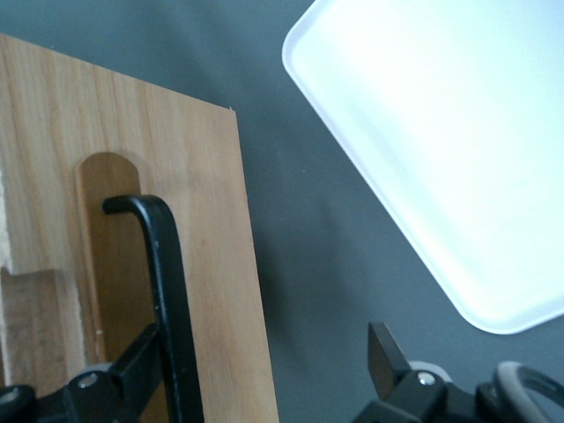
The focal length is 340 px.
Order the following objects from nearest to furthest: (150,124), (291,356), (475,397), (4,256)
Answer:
1. (475,397)
2. (4,256)
3. (150,124)
4. (291,356)

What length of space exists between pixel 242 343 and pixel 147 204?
12.0 cm

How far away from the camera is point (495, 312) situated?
0.308 m

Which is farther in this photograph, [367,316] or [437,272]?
[367,316]

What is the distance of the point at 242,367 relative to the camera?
0.209 metres

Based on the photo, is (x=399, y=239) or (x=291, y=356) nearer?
(x=399, y=239)

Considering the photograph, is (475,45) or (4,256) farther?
(475,45)

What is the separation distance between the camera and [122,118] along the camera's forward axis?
17.4 cm

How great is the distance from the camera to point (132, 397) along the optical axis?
0.356 feet

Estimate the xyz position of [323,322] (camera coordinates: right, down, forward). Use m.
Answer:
(0.045, 0.132, 0.402)

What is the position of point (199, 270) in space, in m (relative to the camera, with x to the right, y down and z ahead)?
(-0.050, 0.034, 0.197)

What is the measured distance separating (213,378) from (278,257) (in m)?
0.241

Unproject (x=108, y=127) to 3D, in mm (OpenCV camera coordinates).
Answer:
(-88, -42, 167)

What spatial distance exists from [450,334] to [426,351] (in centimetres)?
3.2

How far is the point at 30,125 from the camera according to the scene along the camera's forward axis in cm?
14.0

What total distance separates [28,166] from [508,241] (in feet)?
1.130

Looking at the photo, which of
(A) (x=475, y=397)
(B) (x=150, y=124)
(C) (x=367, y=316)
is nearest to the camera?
(A) (x=475, y=397)

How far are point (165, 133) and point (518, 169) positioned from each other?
0.934 feet

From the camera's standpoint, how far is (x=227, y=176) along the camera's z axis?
232 millimetres

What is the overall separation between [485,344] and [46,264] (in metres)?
0.352

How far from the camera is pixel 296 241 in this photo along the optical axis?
1.346 ft

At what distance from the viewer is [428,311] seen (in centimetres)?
34.0

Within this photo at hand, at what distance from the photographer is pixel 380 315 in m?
0.366
